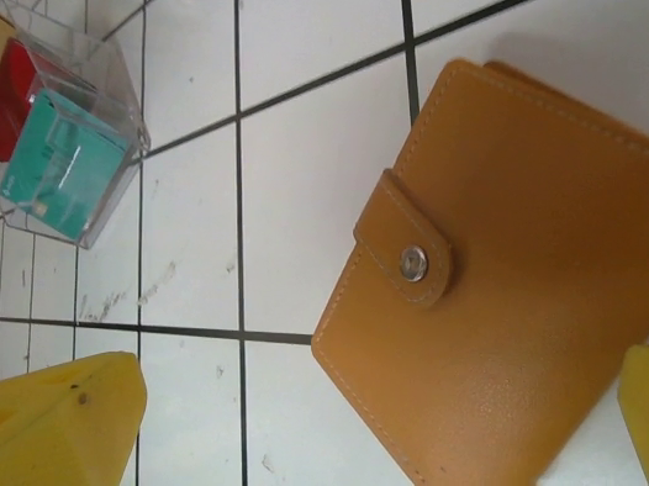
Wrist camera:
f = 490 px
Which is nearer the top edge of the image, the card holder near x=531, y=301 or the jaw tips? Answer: The card holder near x=531, y=301.
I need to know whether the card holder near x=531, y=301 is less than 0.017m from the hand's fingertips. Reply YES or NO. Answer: NO.
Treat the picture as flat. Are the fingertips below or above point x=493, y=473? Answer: Above.
